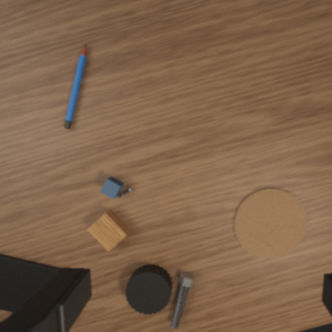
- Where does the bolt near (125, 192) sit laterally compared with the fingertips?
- Left: 10.7 cm
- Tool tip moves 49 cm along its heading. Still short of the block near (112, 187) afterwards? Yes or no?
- No
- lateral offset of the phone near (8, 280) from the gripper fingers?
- Left: 26.6 cm
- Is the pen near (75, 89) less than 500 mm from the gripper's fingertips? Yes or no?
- Yes
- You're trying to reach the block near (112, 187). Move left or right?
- Left
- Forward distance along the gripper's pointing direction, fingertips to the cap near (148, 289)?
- 23.9 cm
